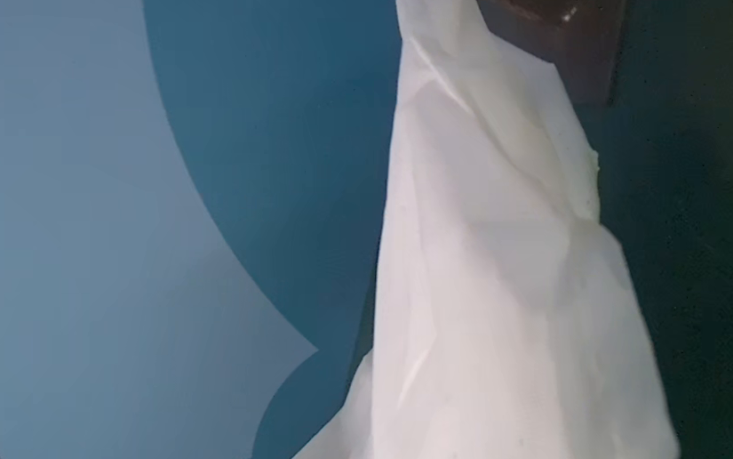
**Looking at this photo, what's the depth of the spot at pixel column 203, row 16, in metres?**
~0.484 metres.

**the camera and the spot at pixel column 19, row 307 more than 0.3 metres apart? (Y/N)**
Y.

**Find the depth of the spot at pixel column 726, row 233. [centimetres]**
~21.7 centimetres.

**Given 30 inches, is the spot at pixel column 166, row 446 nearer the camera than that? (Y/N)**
Y.

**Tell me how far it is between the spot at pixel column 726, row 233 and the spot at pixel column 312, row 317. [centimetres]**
~43.2 centimetres.

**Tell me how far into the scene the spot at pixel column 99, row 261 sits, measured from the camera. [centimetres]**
~53.9 centimetres.

